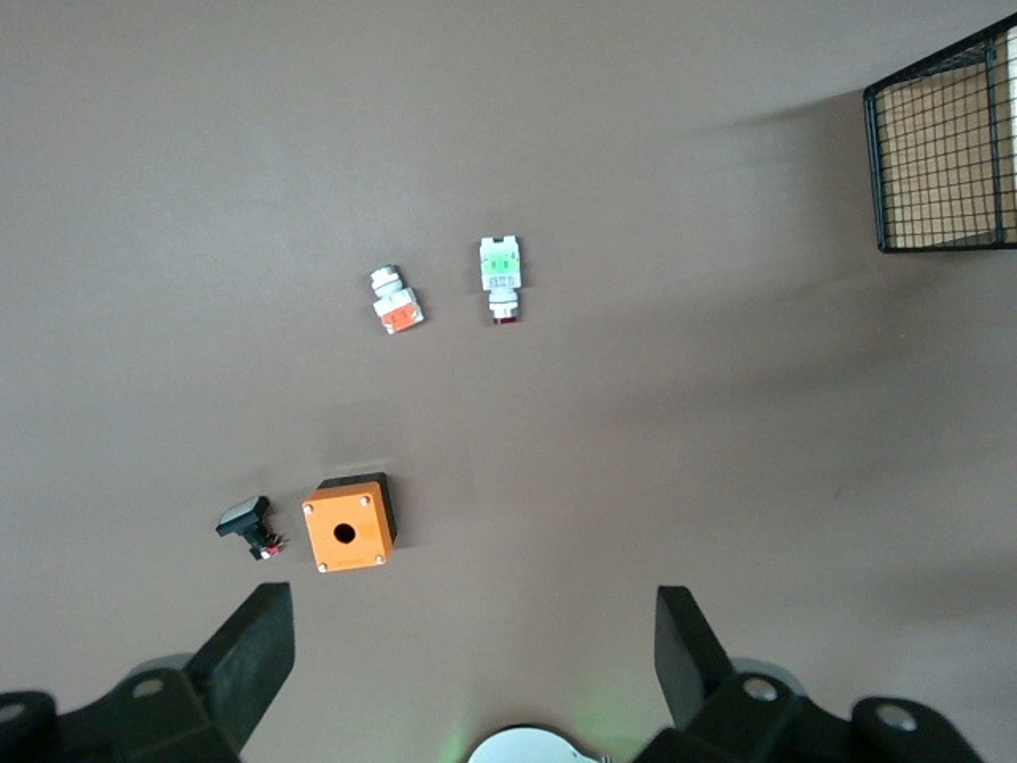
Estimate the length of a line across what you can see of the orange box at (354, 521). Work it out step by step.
Physical size ≈ 8.5 cm
Endpoints: (309, 531), (393, 514)
Apparent size = √((393 − 309)² + (531 − 514)²) = 86 px
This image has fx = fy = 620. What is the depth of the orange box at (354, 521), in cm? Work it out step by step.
Depth = focal length × physical size ÷ apparent size = 620 × 8.5 ÷ 86 = 61.3 cm
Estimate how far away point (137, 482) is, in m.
0.666
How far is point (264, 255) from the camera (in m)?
0.616
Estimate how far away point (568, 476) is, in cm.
66.2
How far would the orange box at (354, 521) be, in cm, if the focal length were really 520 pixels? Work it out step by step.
Depth = focal length × physical size ÷ apparent size = 520 × 8.5 ÷ 86 = 51.4 cm
